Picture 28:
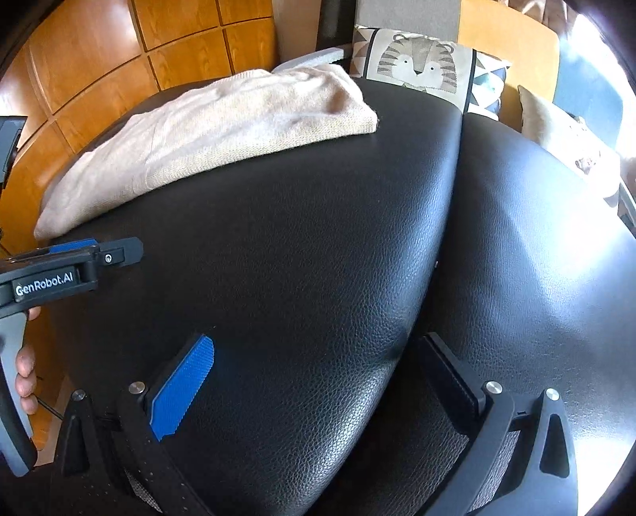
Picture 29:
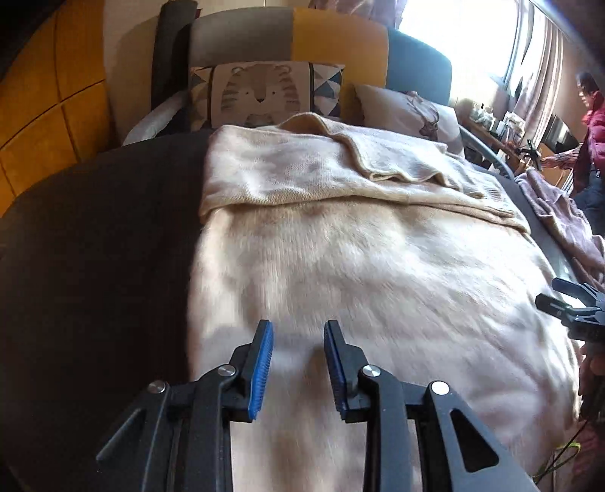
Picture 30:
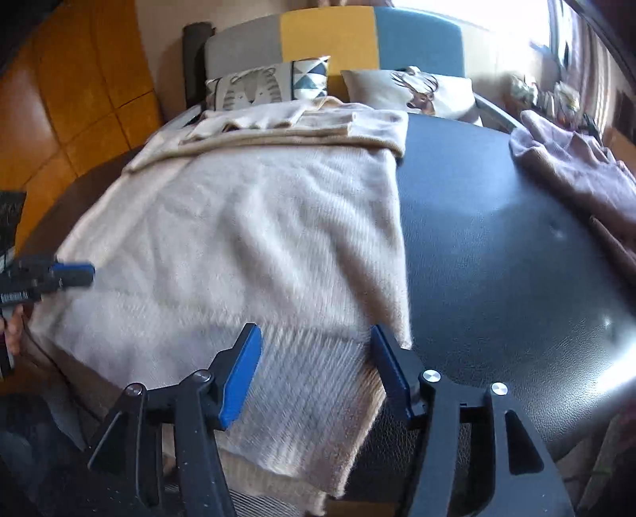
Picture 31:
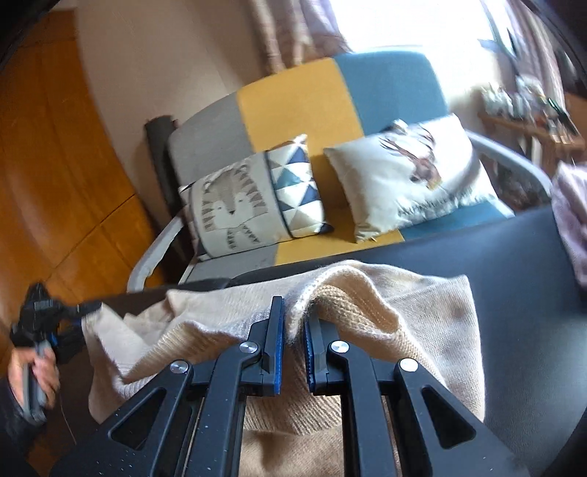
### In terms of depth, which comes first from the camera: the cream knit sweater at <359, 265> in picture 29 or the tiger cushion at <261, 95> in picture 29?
The cream knit sweater is nearer.

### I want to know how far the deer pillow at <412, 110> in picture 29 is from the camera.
25 inches.

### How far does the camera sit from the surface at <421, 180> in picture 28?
It's 7 inches away.

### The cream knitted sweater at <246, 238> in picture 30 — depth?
7 inches or so.

